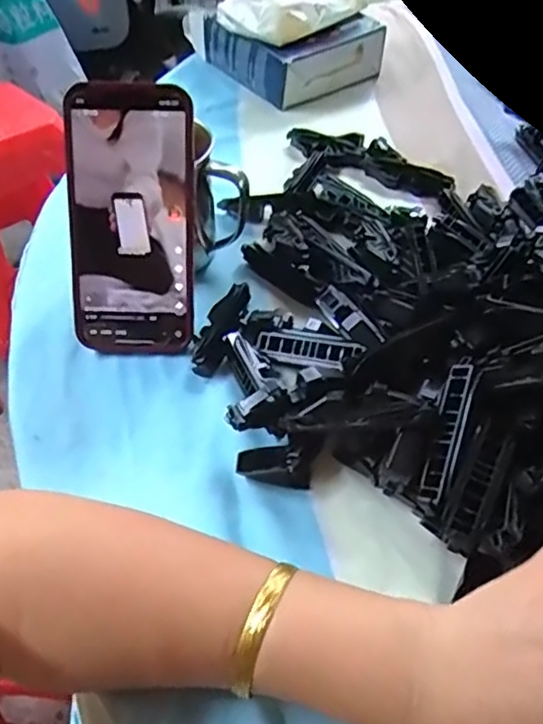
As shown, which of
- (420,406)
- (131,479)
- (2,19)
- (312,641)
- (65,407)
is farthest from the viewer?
(2,19)

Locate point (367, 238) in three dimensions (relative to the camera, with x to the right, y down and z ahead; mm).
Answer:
(69, -88, 457)

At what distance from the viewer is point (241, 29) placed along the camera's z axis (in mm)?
655

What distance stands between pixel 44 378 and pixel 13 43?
1996 mm

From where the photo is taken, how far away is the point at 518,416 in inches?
12.59

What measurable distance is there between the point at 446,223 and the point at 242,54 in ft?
1.123

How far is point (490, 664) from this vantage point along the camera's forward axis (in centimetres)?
21.8

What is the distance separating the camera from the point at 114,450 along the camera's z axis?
0.366 metres

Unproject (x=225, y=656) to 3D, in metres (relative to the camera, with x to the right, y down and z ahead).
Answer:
(-0.017, 0.112, 0.237)

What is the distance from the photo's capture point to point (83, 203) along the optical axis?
0.394 m

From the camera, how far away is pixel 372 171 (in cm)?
56.6

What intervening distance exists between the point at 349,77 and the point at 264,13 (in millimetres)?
112

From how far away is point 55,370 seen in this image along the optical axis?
413 millimetres

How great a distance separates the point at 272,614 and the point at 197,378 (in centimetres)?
19.1

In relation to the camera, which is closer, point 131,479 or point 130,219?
point 131,479

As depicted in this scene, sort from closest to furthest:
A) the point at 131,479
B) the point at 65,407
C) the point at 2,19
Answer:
the point at 131,479 < the point at 65,407 < the point at 2,19

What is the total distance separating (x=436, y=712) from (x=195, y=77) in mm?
671

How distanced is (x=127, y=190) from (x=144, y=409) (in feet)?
0.441

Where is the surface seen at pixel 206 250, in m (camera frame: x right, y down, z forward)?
(-0.049, -0.083, 0.475)

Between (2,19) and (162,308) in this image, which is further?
(2,19)

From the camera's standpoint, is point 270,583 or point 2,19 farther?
point 2,19

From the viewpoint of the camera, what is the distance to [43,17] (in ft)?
6.318

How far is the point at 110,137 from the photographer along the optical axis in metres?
0.383
